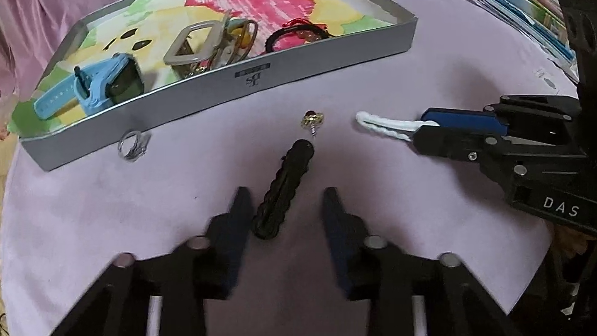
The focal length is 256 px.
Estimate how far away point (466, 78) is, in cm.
20.3
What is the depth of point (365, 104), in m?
0.174
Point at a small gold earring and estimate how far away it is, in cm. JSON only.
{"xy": [312, 118], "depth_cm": 15.5}
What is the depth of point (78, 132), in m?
0.122
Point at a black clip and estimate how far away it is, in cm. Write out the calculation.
Location: (284, 186)
Endpoints: (271, 183), (295, 195)
Size in pixels = sqrt((295 - 271)^2 + (195 - 183)^2) = 27 px
Physical size: about 1.4 cm
Depth = focal length * physical size / size in pixels = 256 * 1.4 / 27 = 13.3 cm
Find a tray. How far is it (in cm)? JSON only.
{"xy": [292, 64], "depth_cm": 16.8}
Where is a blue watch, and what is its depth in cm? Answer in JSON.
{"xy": [100, 86], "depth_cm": 12.3}
